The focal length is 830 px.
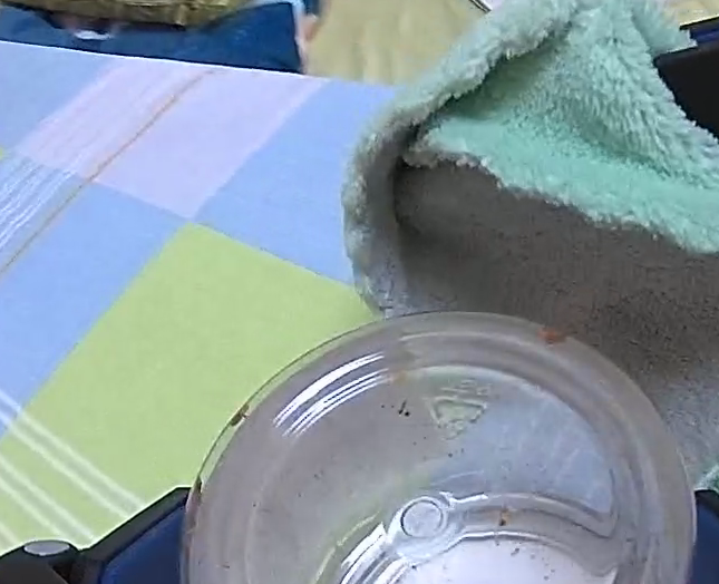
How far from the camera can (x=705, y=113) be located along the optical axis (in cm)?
13.3

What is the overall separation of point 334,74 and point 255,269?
1.703ft

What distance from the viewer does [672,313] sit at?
144mm

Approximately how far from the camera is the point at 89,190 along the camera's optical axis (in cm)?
35.1

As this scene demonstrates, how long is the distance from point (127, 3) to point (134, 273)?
51.4cm

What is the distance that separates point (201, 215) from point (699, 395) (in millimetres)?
217

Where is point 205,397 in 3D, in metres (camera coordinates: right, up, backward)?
(-0.049, -0.033, -0.261)

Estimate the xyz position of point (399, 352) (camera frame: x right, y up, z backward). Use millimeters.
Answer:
(6, -9, -125)

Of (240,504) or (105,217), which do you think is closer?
(240,504)

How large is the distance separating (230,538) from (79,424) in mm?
167

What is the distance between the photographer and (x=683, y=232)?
128 mm

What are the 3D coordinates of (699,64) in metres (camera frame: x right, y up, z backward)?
(0.057, 0.039, -0.130)

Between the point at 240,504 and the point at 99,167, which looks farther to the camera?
the point at 99,167

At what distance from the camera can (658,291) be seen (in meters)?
0.142

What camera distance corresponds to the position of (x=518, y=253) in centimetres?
15.0

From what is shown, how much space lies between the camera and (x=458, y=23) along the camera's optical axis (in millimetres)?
787

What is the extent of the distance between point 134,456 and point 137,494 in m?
0.014

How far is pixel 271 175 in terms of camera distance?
325 mm

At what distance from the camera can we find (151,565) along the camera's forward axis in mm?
116

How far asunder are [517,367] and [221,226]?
207 mm
